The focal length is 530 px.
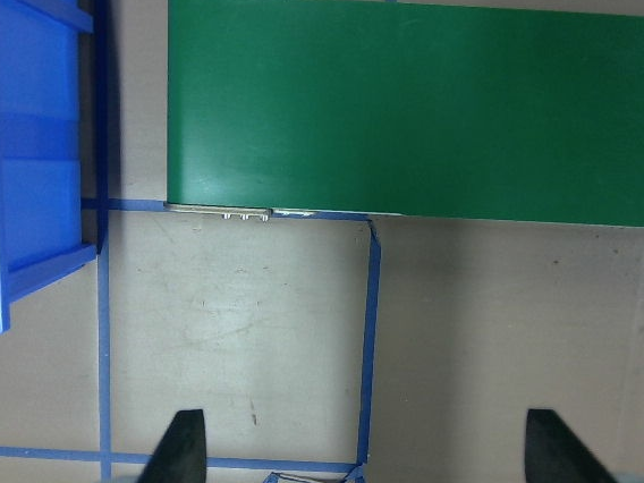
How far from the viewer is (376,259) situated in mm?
462

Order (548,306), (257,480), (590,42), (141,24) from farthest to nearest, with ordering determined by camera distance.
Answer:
(257,480)
(548,306)
(141,24)
(590,42)

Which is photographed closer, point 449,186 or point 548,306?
point 449,186

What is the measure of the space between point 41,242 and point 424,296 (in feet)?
1.022

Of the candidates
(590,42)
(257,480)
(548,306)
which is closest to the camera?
(590,42)

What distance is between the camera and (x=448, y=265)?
0.462 m

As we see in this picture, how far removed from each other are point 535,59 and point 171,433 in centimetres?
34.9

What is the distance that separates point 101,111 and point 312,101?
7.57 inches

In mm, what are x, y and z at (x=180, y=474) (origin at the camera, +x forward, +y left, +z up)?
(123, 33, -54)

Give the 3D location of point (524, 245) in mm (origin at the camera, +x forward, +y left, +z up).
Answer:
(459, -177, -3)

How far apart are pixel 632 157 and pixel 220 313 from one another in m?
0.353

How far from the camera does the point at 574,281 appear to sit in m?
0.463

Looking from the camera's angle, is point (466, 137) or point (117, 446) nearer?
point (466, 137)

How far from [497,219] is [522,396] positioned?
195mm

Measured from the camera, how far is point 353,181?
1.251ft

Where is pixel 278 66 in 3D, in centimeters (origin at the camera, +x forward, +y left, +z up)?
(37.1, 3.1, 12.4)

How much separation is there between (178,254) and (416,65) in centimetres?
25.4

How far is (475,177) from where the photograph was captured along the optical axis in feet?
1.243

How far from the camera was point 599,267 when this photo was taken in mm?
461

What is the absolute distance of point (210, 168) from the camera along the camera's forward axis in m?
0.382

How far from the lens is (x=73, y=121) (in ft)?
1.416

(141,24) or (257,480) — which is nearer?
(141,24)

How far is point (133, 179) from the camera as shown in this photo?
45.3 cm
